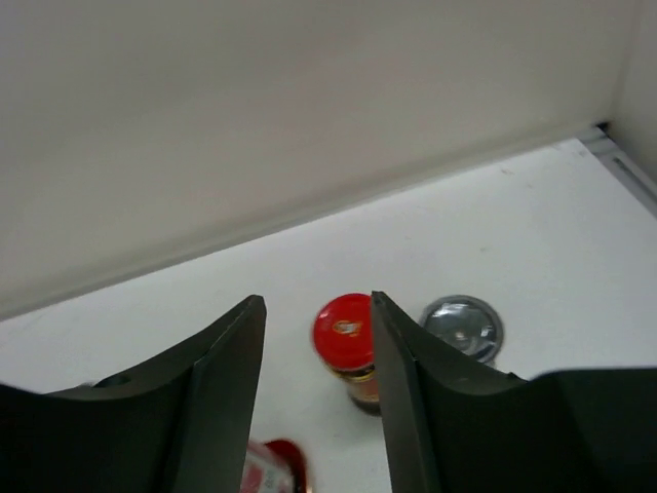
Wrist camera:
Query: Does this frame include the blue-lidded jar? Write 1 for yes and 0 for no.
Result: 0
Query: Compute the depth of the red-lidded jar located at (347, 337) in camera coordinates. Use a full sentence. It may not be in the frame, in which case answer "n/a".
Result: The depth at the red-lidded jar located at (347, 337) is 12.4 in.
Query: How far does point (403, 151) lie from the point of view of this shot? Use a full sentence.
Result: The distance between the lens and point (403, 151) is 22.4 in.
